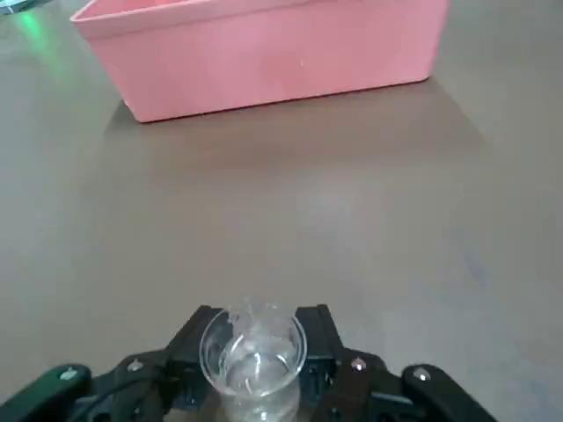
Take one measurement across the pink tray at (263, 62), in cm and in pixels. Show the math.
Real size: about 30.1 cm
Opposite edges: (100, 61), (433, 61)
Apparent size = 433 - 100 = 333 px
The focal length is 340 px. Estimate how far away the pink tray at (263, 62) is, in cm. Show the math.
Depth = focal length * real size / apparent size = 340 * 30.1 / 333 = 30.7 cm
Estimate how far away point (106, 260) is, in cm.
23.0
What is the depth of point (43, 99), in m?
0.429
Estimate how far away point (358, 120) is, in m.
0.302
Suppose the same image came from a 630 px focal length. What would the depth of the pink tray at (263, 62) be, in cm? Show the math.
Depth = focal length * real size / apparent size = 630 * 30.1 / 333 = 56.9 cm
